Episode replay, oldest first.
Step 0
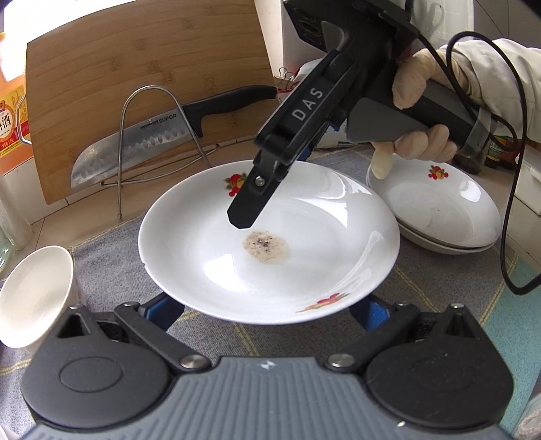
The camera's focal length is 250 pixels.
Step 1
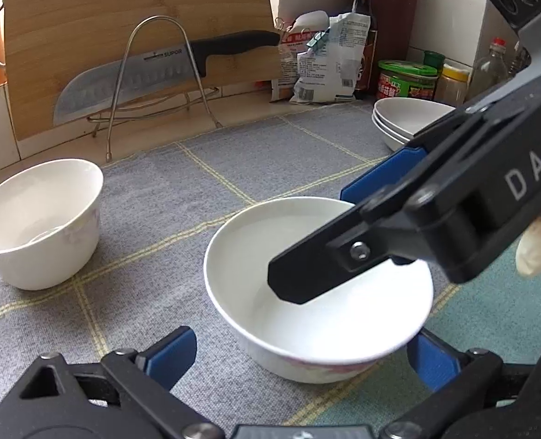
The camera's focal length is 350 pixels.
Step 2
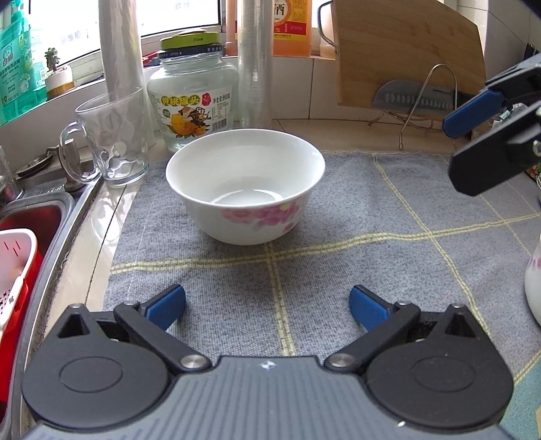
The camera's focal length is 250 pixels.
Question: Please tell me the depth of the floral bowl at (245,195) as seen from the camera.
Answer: ~8.5 inches.

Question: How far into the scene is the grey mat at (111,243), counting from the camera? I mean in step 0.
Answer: ~9.8 inches.

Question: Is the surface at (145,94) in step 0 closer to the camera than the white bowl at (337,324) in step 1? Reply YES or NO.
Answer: NO.

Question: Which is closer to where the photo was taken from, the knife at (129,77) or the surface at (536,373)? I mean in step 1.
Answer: The surface at (536,373).

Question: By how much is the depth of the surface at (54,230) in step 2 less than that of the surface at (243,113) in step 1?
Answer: 10.4 inches.

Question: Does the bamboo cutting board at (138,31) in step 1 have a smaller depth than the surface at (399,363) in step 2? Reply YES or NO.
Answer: NO.

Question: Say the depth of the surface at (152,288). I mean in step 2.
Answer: ~5.9 inches.

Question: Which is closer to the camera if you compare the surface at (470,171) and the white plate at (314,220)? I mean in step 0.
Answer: The white plate at (314,220).

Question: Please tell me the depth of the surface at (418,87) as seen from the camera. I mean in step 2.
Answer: ~10.9 inches.

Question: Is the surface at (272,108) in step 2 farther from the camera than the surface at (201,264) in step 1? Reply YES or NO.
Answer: YES.

